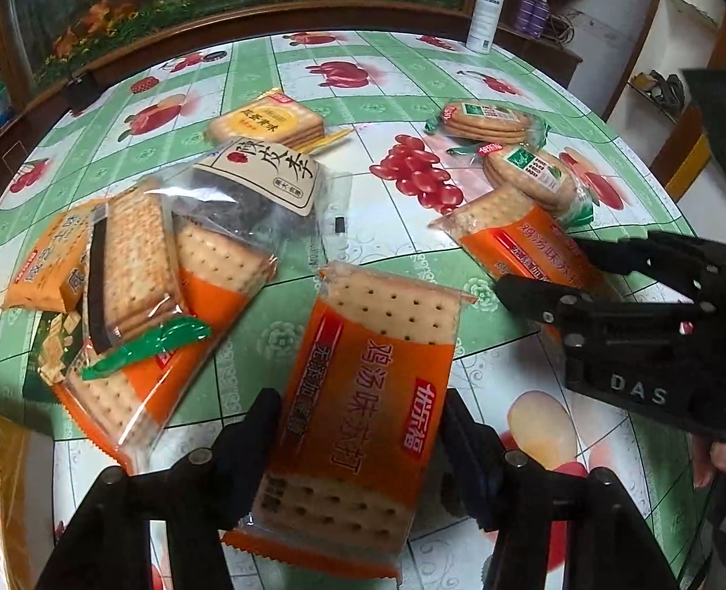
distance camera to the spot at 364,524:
8 centimeters
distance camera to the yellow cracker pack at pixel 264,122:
19 centimeters
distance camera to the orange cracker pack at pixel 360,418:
10 centimeters
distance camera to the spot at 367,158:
20 centimeters
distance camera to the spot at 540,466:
7 centimeters
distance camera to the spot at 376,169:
19 centimeters
